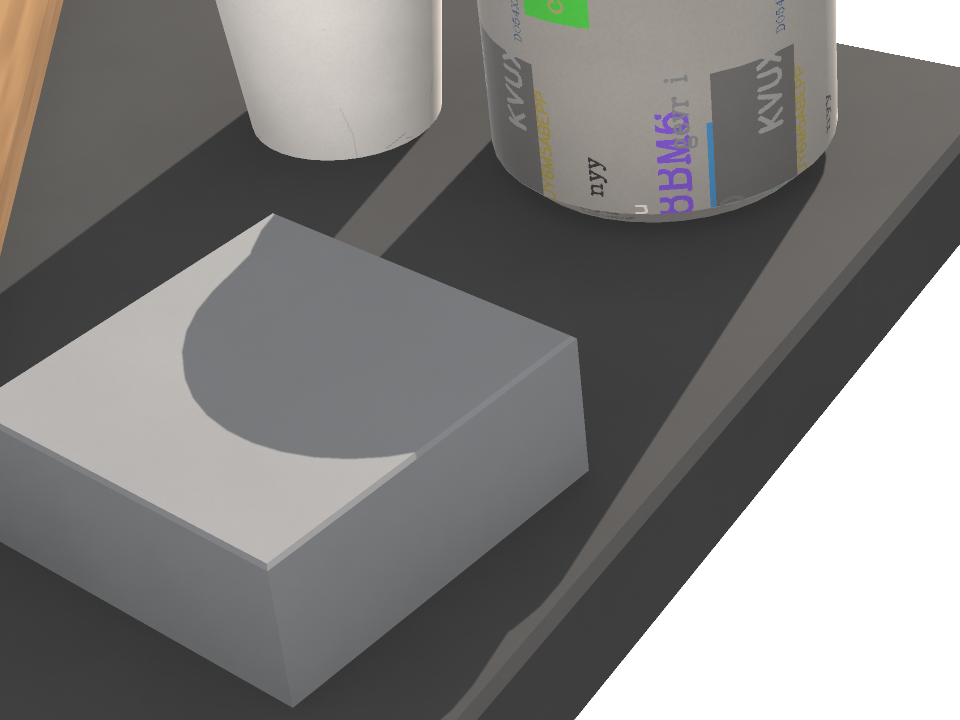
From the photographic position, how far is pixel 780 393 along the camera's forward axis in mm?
540

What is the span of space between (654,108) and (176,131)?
0.455 ft

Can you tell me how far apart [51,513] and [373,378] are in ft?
0.218

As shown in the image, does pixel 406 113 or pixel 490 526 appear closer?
pixel 490 526

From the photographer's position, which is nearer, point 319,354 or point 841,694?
point 319,354

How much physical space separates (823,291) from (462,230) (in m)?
0.087

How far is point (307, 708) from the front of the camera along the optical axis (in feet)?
1.510

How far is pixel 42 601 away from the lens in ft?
1.615

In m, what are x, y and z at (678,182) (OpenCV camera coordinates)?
(0.044, -0.039, 0.569)

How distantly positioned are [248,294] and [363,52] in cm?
10.8

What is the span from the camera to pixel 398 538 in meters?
0.467

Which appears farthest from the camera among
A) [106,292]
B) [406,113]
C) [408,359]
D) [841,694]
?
[841,694]

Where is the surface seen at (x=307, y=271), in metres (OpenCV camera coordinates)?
(-0.035, -0.018, 0.517)

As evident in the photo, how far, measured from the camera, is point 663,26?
0.546m

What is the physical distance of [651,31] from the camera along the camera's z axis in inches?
21.54

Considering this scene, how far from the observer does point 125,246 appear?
1.954 ft

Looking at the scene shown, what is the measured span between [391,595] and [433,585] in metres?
0.012

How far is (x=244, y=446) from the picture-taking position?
0.470m

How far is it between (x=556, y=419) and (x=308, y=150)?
15.0 cm

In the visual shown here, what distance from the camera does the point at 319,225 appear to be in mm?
595

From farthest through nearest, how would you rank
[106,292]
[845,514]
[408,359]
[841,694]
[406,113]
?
[845,514]
[841,694]
[406,113]
[106,292]
[408,359]

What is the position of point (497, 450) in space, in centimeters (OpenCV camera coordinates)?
(0.3, 1.7, 48.2)
